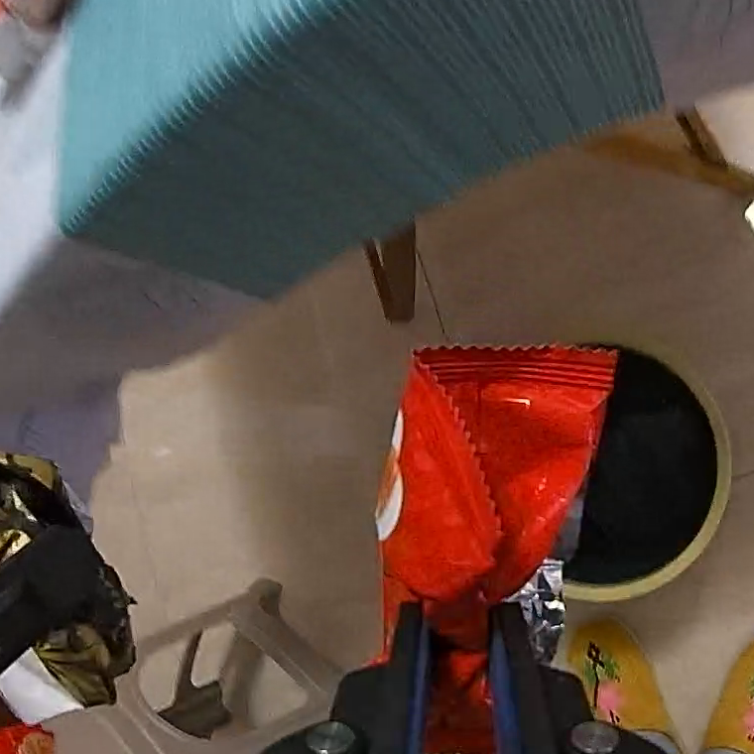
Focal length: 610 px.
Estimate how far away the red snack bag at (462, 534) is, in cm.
12.5
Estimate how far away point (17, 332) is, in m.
0.236
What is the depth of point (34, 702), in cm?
12.1
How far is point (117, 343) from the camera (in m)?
0.286
